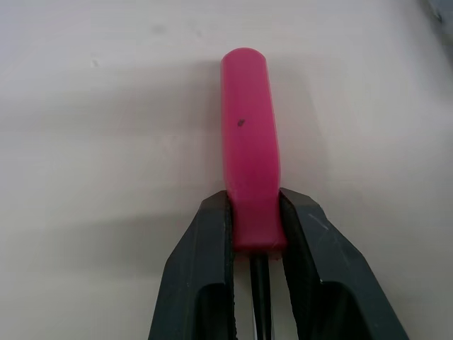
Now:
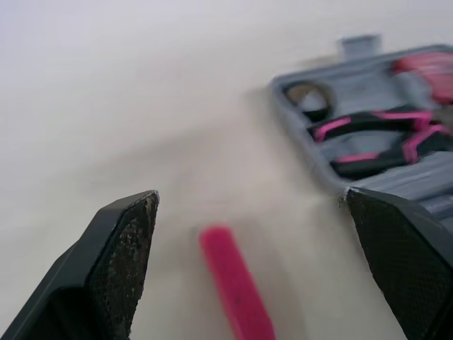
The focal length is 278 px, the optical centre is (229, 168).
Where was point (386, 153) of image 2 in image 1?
out of view
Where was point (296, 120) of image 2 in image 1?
out of view
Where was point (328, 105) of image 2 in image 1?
out of view
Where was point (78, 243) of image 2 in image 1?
on the gripper
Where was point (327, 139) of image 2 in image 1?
out of view
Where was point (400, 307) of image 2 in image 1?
on the gripper
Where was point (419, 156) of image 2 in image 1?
out of view
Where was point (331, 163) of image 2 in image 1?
out of view
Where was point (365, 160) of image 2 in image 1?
out of view
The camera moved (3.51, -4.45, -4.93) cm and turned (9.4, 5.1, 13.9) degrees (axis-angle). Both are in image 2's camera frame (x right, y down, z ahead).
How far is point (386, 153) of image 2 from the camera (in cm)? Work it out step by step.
In image 1: out of view, so can't triangulate
Estimated depth ≈ 17.7 cm
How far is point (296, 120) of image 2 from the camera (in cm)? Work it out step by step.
In image 1: out of view, so can't triangulate
Estimated depth ≈ 19.9 cm
